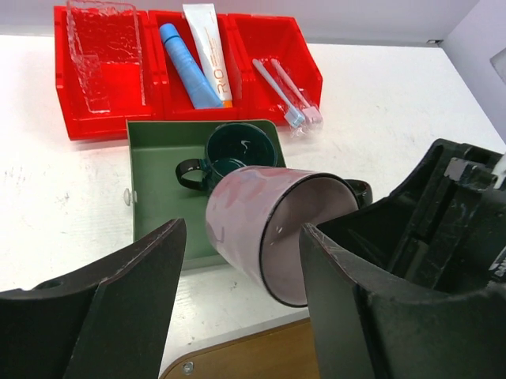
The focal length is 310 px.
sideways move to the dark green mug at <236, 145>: left by 2 cm
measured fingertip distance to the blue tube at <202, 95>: 36 cm
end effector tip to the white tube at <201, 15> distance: 43 cm
